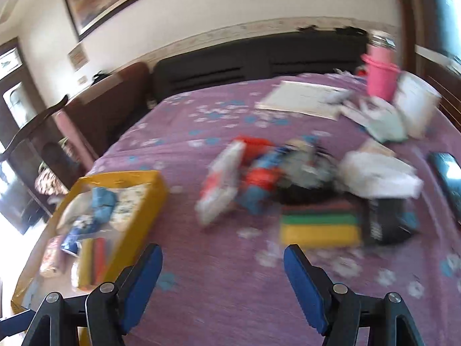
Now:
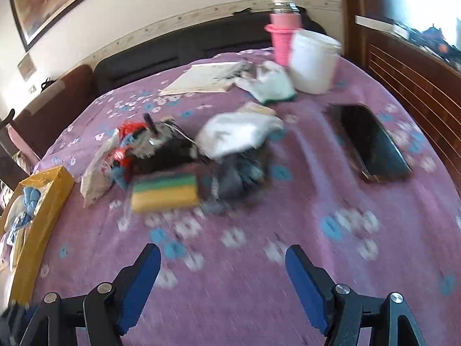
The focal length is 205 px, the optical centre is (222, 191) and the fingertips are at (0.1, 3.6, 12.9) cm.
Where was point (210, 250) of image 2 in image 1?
[369, 290]
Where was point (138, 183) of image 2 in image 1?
[282, 212]
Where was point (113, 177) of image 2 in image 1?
[247, 200]
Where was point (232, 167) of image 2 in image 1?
[395, 213]
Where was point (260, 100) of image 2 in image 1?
[378, 138]
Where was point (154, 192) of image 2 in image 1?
[314, 228]
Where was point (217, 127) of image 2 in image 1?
[370, 167]
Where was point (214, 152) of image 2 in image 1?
[368, 192]
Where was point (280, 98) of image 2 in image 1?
[394, 140]
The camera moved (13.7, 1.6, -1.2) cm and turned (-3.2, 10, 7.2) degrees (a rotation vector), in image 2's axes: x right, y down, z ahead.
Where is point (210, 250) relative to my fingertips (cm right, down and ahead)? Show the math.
Match in image 1: (369, 290)
Lens distortion: too large to triangulate
Depth ≈ 18.3 cm
Right of the camera ≈ -1.2 cm
Down from the camera ≈ 5.5 cm
From the fingertips = (right, down, depth) - fingertips = (-1.2, 5.5, 18.3) - (0.1, 3.6, 12.9) = (-1.3, 1.9, 5.4) cm
Between the fingers? no
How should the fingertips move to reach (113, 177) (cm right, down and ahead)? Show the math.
Match in image 1: (247, 200)
Lens distortion: too large to triangulate
Depth ≈ 25.1 cm
Right of the camera ≈ -14.9 cm
Down from the camera ≈ -1.9 cm
From the fingertips = (right, down, depth) - fingertips = (-14.9, -1.9, 25.1) - (0.1, 3.6, 12.9) = (-15.0, -5.5, 12.2) cm
Between the fingers? no
